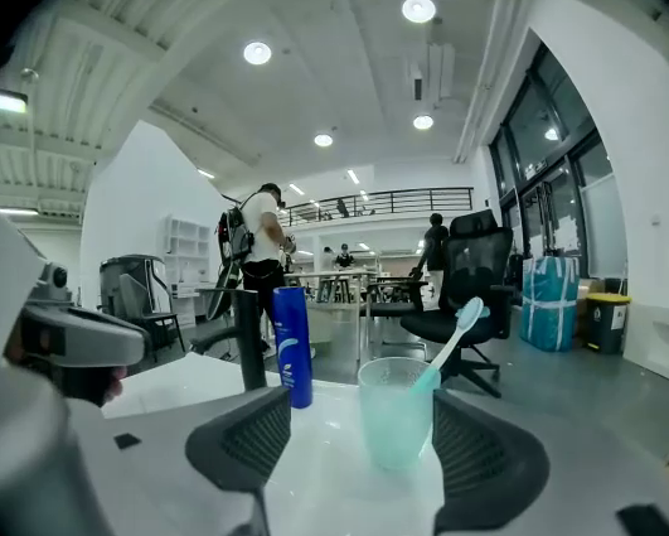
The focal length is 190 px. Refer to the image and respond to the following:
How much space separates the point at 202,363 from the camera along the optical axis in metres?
0.386

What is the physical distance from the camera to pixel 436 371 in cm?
13.9

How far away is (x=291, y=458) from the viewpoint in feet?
0.494

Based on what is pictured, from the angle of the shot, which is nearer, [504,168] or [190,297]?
[190,297]

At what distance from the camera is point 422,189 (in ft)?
17.424

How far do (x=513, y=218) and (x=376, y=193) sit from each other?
3.945m

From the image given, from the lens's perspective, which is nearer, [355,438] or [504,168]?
[355,438]

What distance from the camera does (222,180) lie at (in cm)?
739.8

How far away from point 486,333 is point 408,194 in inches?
226.68

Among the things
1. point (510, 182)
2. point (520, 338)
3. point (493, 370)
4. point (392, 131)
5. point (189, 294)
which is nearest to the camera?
point (493, 370)

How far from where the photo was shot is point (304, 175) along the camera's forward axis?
667.4 centimetres

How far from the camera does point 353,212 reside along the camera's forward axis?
638.9 cm

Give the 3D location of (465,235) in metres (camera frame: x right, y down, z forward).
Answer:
(0.887, -0.250, 1.130)

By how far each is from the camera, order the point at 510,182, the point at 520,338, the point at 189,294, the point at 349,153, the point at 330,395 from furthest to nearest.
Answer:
the point at 349,153 → the point at 510,182 → the point at 189,294 → the point at 520,338 → the point at 330,395

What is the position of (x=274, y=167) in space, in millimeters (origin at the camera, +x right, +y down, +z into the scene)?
(-2284, -3758, 6781)

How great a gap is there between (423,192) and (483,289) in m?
5.385

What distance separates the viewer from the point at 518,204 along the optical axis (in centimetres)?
279.5

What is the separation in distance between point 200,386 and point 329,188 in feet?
23.608

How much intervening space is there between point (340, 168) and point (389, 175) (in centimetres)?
166.5

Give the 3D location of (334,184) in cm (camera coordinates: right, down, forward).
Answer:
(-4.3, -298.5, 670.2)

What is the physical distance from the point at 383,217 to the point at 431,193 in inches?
65.96

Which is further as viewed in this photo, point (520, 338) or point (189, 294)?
point (189, 294)

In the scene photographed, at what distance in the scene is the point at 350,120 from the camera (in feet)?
15.932
